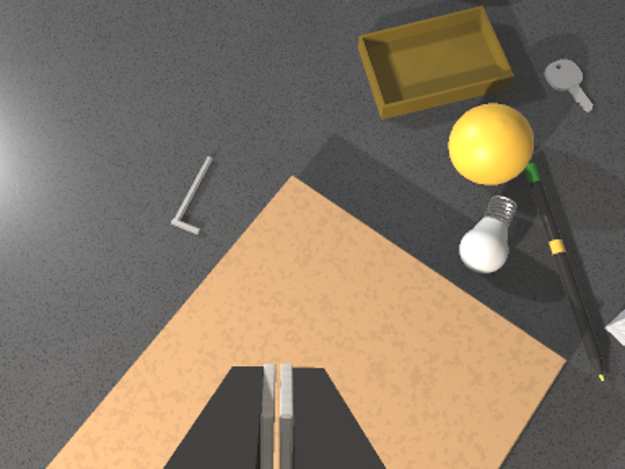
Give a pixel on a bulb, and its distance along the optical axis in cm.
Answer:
(489, 236), 35.2 cm

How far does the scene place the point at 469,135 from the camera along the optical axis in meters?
0.357

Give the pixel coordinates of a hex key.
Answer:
(189, 197)

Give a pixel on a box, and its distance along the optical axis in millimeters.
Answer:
(344,319), 341 millimeters

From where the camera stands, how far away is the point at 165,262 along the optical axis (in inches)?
15.22

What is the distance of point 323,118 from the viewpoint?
41.8 centimetres

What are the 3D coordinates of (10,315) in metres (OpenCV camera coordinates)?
(-0.201, 0.054, 0.380)

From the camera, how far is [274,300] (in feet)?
1.138

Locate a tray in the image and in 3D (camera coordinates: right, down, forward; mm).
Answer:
[433,62], at (88, -125, 425)

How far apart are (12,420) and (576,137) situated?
1.349 feet

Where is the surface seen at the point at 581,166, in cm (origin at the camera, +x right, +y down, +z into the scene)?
(17.9, -4.5, 39.4)

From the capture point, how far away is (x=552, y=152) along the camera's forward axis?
15.72 inches

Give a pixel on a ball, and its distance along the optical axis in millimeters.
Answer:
[490, 144], 350 millimeters

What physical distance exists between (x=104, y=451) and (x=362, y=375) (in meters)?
0.150

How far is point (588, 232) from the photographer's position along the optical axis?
0.379 meters

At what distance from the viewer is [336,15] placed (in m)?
0.449

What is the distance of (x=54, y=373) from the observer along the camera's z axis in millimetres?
365
